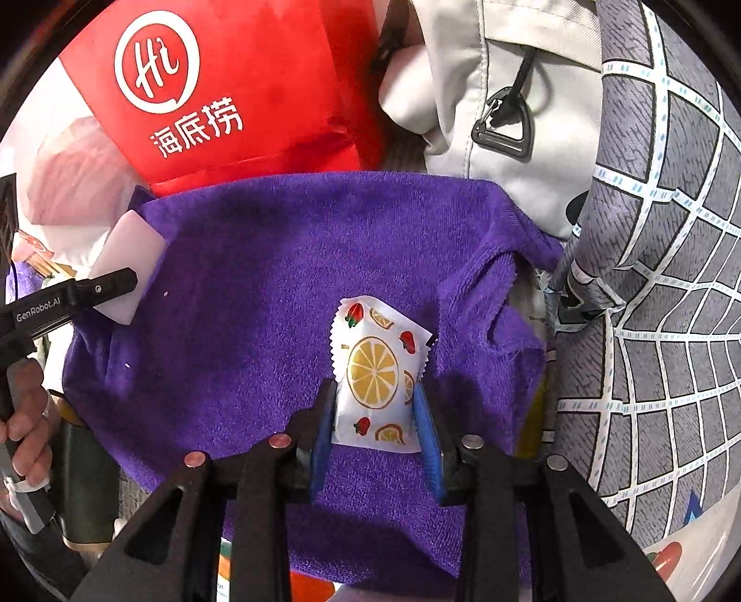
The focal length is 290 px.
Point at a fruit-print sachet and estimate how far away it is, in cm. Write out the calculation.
Pixel: (379, 350)
Edge pixels: (368, 448), (384, 303)
Size in the image = √((384 - 368)² + (448 - 303)²) = 146 px
Real size ≈ 6.8 cm
Distance from the camera = focal length × real size / size in the image = 290 × 6.8 / 146 = 13.5 cm
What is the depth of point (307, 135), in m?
0.144
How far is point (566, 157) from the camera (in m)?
0.105
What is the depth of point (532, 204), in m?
0.135
